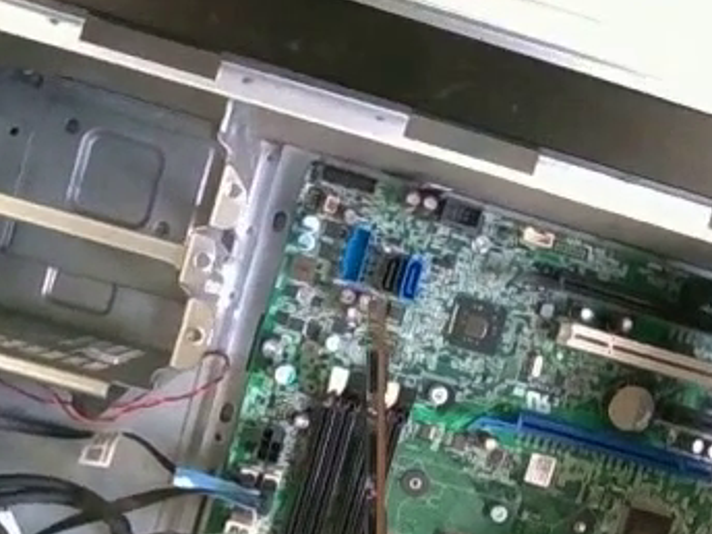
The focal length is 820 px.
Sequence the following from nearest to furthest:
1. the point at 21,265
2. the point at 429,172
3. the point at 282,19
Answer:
the point at 282,19 → the point at 429,172 → the point at 21,265

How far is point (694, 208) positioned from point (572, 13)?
0.196m

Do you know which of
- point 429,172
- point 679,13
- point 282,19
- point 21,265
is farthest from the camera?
point 679,13

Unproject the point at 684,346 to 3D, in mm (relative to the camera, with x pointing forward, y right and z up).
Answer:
(353, 139, -35)

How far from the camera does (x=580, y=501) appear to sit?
1.146ft

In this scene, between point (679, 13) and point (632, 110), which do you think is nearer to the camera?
point (632, 110)

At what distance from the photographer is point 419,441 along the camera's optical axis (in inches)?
13.48

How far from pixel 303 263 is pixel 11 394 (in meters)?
0.132

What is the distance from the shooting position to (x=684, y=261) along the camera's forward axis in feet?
1.194

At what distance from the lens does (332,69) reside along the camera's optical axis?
18.8cm

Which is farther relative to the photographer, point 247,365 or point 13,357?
point 247,365

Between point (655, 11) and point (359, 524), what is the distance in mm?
256

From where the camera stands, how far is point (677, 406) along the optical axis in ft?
1.151

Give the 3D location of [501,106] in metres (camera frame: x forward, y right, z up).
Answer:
(0.191, 0.033, 0.036)

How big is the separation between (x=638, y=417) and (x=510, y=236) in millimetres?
94

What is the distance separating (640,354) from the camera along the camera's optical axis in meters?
0.341

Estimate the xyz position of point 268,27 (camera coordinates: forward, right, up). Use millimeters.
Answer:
(186, -20, 52)

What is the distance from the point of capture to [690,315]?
1.151ft

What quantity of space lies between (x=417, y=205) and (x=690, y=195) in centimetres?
15.5

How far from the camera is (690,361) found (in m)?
0.342

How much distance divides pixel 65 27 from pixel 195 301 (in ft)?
0.222

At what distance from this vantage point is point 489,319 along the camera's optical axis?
0.346m
